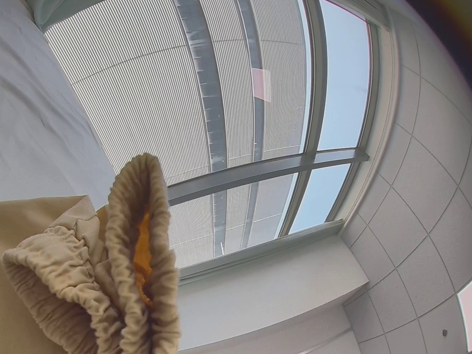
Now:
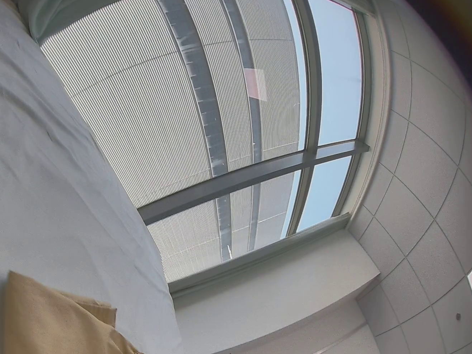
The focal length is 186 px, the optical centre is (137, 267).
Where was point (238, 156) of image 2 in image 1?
[239, 154]
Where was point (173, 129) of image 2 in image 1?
[174, 121]
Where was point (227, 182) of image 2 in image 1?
[225, 178]
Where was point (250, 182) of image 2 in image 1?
[248, 180]
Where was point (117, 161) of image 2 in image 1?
[115, 150]
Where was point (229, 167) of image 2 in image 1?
[228, 164]
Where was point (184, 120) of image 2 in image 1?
[185, 114]
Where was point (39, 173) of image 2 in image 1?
[29, 159]
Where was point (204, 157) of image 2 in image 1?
[204, 152]
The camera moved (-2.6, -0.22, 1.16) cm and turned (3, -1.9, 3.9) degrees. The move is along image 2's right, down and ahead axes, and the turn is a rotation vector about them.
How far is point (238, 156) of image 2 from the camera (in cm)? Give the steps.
Match in image 1: (239, 154)
Lens distortion: too large to triangulate
Depth by eye ≈ 116.8 cm
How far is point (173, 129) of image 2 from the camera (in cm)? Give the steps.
Match in image 1: (174, 121)
Lens distortion: too large to triangulate
Depth by eye ≈ 97.2 cm
